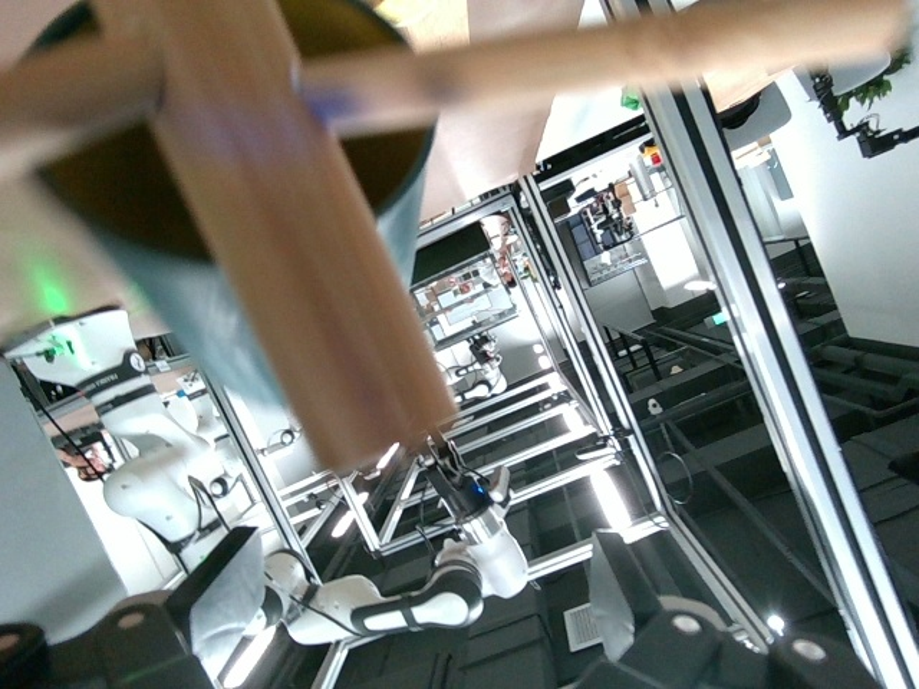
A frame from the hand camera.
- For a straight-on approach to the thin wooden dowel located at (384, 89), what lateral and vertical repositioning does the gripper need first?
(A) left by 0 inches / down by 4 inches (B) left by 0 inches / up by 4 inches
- B
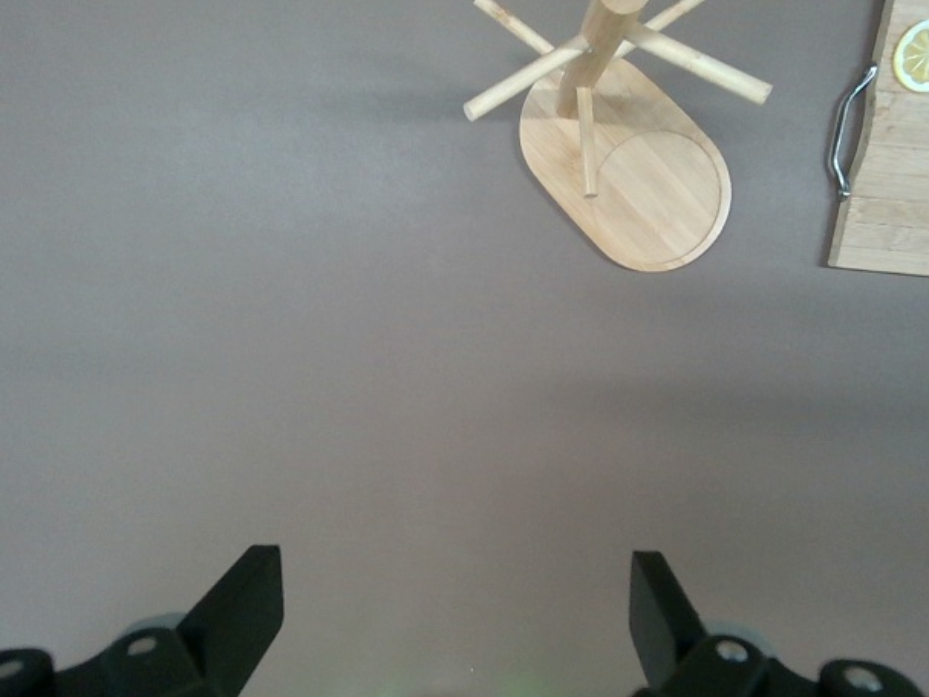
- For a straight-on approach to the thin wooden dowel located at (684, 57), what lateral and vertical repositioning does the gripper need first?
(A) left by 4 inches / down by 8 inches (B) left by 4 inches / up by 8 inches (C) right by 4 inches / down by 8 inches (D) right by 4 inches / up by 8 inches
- D
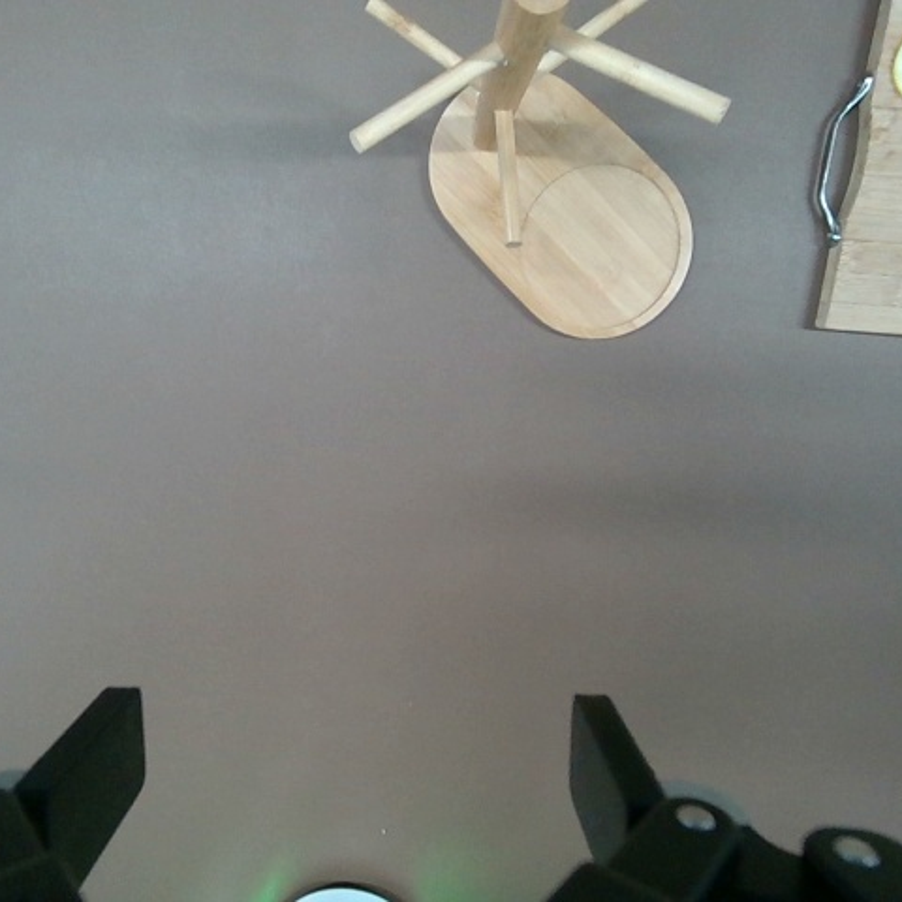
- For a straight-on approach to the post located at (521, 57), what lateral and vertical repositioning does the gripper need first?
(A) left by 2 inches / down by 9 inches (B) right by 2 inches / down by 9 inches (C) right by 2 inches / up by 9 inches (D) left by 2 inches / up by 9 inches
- C
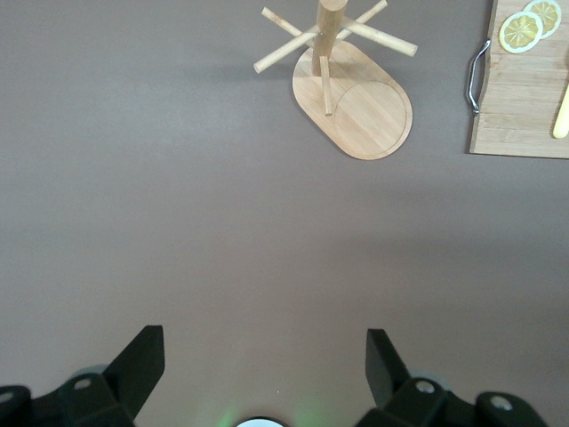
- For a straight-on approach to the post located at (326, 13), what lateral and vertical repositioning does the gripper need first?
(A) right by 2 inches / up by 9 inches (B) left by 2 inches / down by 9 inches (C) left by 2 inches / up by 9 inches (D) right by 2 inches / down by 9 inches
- A
